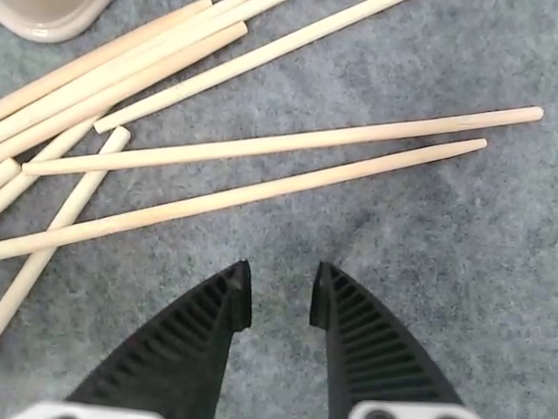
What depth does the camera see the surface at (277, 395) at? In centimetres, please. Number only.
15
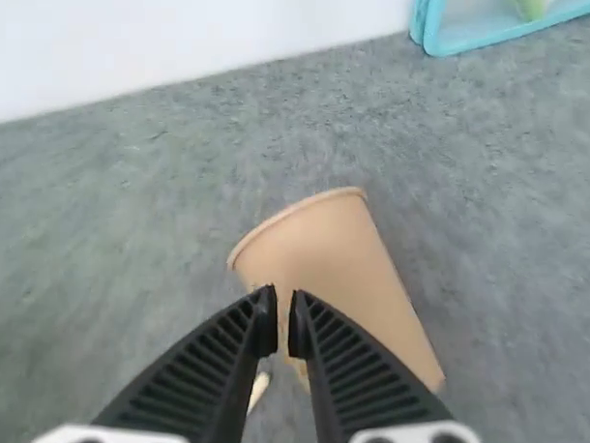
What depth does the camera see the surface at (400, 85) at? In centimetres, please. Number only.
30
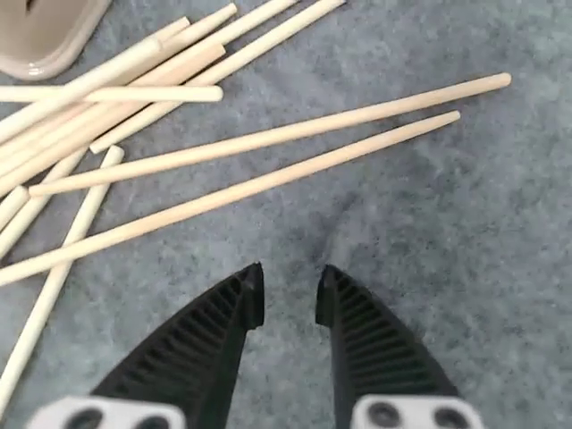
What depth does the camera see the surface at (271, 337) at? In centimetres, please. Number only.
16
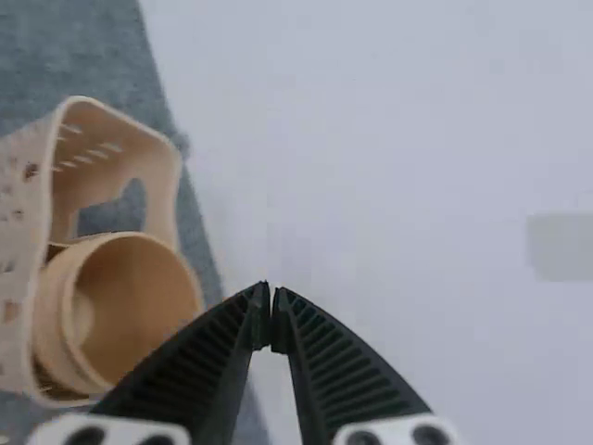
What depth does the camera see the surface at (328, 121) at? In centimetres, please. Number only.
40
